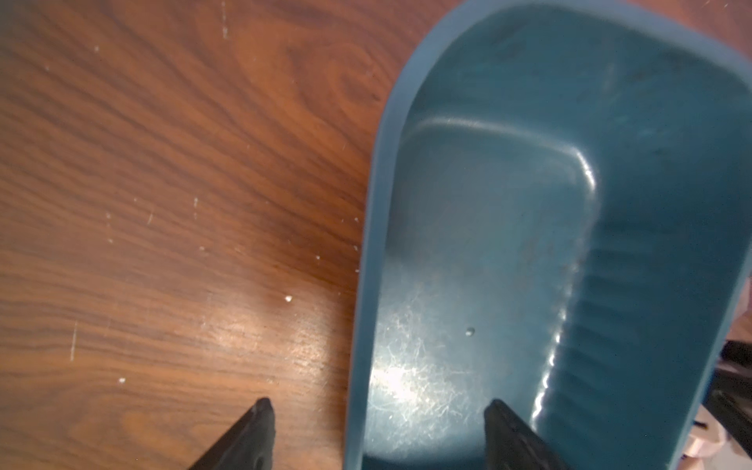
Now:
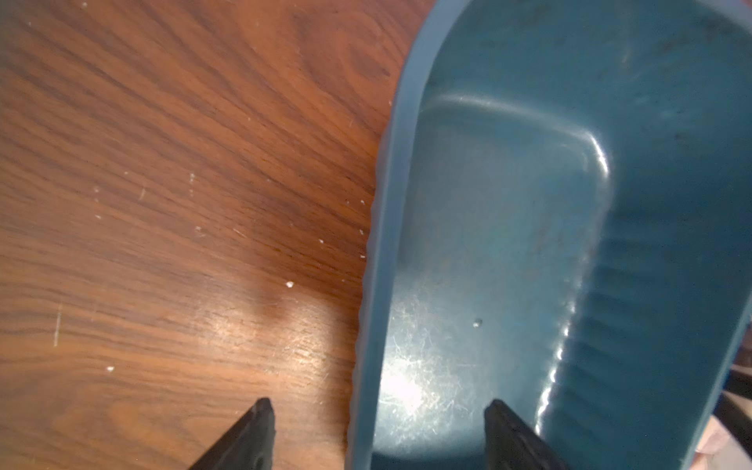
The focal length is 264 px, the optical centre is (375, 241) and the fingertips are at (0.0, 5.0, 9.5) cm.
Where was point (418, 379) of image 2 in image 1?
[413, 386]
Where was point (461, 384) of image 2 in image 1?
[456, 391]
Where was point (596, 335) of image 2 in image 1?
[586, 341]
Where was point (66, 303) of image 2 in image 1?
[81, 320]
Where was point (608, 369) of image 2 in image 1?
[599, 376]
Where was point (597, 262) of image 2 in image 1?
[587, 271]
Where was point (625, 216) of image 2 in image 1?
[612, 227]
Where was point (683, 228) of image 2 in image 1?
[666, 240]
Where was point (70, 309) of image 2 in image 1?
[85, 325]
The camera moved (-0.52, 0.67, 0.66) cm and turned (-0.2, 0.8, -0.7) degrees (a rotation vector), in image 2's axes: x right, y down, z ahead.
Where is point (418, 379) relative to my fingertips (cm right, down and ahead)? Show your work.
Match in image 1: (413, 386)
Lens distortion: small
With the camera's turn undone = (413, 386) rotated by (0.2, -0.8, 0.7) degrees = (407, 385)
Shift in x = 407 - 418 = -11 px
Pixels from centre = 407 - 375 = 32 px
Depth = (focal length * move right - pixels from centre * move ahead) / shift = (264 * (-0.52) - 32 * 0.66) / (-11) = (-137.28 - 21.12) / (-11) = -158.4 / (-11) = 14.4 cm
Right of the camera: about 2.3 cm
Down from the camera: about 7.0 cm
From the fingertips = (right, down, depth) - fingertips = (2.3, 7.0, 14.4) - (0.0, 5.0, 9.5) = (2.3, 2.0, 4.9) cm
If I closed now, would that point be between the fingertips? no
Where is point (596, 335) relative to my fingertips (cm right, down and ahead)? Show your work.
Match in image 1: (586, 341)
Lens distortion: small
With the camera's turn undone = (586, 341) rotated by (0.2, -0.8, 0.7) degrees = (579, 341)
Shift in x = 579 - 596 = -17 px
Pixels from centre = 579 - 375 = 204 px
Depth = (focal length * move right - pixels from centre * move ahead) / shift = (264 * (-0.52) - 204 * 0.66) / (-17) = (-137.28 - 134.64) / (-17) = -271.92 / (-17) = 16.0 cm
Right of the camera: about 13.5 cm
Down from the camera: about 5.3 cm
From the fingertips = (right, down, depth) - fingertips = (13.5, 5.3, 16.0) - (0.0, 5.0, 9.5) = (13.5, 0.3, 6.5) cm
If I closed now, would that point be between the fingertips? no
